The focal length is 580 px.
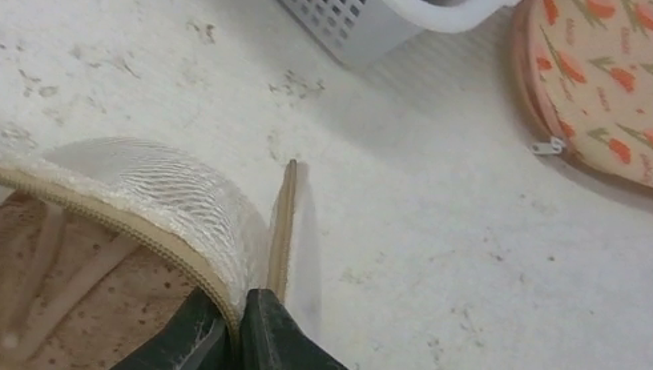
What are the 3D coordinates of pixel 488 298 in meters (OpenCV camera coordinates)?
(0.099, 0.071, 0.373)

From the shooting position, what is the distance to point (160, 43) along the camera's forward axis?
353mm

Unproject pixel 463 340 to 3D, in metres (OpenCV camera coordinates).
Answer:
(0.081, 0.093, 0.354)

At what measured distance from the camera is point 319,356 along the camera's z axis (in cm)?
9.4

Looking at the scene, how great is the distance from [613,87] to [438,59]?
0.437ft

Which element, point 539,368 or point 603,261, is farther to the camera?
point 603,261

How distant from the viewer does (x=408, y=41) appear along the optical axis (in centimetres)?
43.0

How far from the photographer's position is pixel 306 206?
0.337 meters

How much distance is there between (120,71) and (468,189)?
0.236 m

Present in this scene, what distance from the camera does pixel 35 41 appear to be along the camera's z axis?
321 millimetres

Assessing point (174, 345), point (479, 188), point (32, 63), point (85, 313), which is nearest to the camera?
point (174, 345)

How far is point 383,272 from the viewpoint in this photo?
0.351m

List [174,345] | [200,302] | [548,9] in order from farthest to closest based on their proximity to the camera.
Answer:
1. [548,9]
2. [200,302]
3. [174,345]

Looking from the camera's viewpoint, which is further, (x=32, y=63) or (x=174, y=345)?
(x=32, y=63)

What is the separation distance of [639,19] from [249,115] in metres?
0.326

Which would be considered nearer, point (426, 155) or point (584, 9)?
point (426, 155)

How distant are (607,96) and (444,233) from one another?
0.172m

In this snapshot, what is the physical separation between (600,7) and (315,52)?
9.10 inches

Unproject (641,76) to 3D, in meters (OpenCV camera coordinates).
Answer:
(0.233, -0.080, 0.474)

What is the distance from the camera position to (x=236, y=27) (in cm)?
37.9

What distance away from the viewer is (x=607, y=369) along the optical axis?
1.267 feet

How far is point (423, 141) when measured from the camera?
1.312 ft

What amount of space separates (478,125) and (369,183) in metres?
0.102
